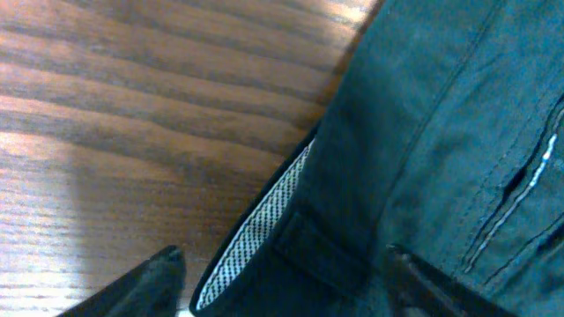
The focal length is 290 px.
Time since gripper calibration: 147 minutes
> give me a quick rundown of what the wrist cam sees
A dark teal fabric item, likely a garment, lies on a brown wood-grain surface and takes up most of the right side. It has stitched seams and a zipper near the right edge. Two blurry dark shapes at the bottom look like the gripper's fingers.
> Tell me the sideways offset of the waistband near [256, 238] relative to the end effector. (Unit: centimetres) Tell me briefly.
About 0.9 cm to the left, I think.
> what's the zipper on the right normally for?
It's for opening and closing the fabric.
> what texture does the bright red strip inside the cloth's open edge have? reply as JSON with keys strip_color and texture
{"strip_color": "light grey, not bright red", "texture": "fine woven or ribbed pattern"}
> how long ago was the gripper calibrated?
147 minutes ago
